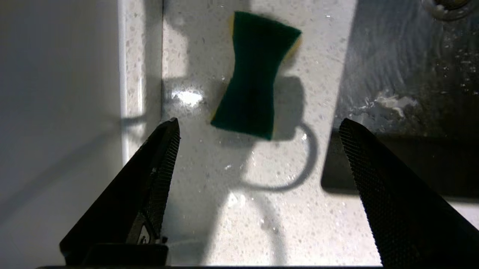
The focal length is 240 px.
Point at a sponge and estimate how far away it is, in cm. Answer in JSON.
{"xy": [265, 38], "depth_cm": 19.6}
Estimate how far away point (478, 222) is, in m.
0.248
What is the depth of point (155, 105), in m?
0.199
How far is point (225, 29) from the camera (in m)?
0.196
